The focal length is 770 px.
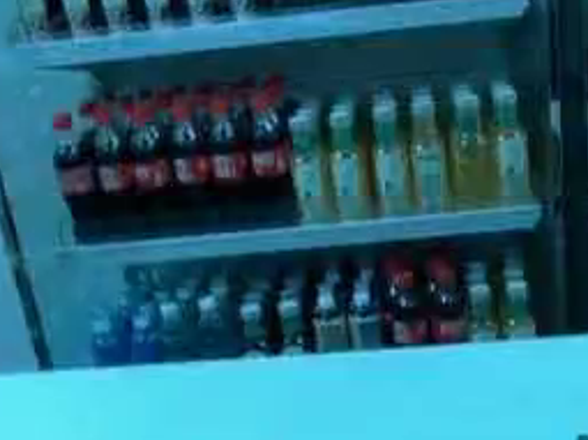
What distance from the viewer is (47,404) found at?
25.61 inches

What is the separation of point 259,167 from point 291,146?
6.8 cm

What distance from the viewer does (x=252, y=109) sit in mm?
1417

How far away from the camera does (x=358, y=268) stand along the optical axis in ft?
5.103

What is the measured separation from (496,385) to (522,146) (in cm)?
82.7

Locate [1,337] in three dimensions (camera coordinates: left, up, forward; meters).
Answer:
(0.800, -0.332, 2.234)

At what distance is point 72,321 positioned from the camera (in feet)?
5.023

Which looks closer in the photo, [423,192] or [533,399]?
[533,399]

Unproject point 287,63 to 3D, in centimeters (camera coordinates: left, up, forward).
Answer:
(0.7, 32.3, 166.0)

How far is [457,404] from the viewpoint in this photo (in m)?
0.530

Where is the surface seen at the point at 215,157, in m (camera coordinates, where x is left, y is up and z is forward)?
(0.132, 0.106, 1.406)

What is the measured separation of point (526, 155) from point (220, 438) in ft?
3.061

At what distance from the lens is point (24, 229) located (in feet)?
4.677

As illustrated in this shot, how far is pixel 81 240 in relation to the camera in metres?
1.503

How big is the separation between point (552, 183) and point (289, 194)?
1.560 feet

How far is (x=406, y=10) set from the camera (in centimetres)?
127.3

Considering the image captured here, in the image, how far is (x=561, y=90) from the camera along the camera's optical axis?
115.2cm

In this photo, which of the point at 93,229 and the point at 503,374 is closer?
the point at 503,374

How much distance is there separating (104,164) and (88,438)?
928mm

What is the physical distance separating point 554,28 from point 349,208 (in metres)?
0.462
